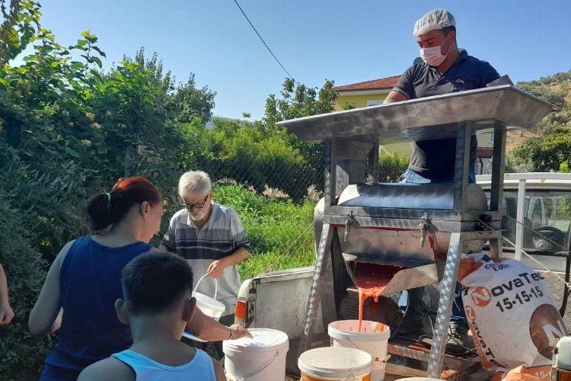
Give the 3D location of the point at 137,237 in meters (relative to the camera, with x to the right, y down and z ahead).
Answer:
(-0.70, 0.22, 2.39)

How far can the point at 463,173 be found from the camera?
278 centimetres

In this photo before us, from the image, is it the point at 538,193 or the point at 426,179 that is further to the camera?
the point at 538,193

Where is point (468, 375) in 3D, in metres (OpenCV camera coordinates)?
(1.08, 1.09, 2.96)

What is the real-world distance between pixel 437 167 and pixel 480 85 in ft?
2.13

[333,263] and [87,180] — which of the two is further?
[87,180]

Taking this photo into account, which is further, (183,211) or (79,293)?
(183,211)

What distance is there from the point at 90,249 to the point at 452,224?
1.85 metres

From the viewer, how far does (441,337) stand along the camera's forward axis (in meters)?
2.65

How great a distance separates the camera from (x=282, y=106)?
21719mm

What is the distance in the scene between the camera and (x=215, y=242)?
13.2ft

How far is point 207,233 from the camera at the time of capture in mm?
4055

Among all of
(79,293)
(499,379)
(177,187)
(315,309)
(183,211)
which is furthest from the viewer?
(177,187)

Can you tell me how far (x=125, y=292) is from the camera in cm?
174

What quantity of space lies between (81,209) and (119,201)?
2405mm

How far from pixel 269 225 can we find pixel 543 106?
7.04 m

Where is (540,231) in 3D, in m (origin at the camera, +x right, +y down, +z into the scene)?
(2.45, 0.39, 4.81)

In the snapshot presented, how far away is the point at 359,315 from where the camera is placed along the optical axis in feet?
10.1

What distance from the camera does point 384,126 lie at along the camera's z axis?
3.04 meters

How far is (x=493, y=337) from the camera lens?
8.50 ft

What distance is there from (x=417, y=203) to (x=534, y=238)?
239 cm

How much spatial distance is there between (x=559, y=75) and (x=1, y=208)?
78647mm

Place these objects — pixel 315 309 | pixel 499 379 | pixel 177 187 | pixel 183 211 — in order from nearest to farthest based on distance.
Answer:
pixel 499 379 → pixel 315 309 → pixel 183 211 → pixel 177 187
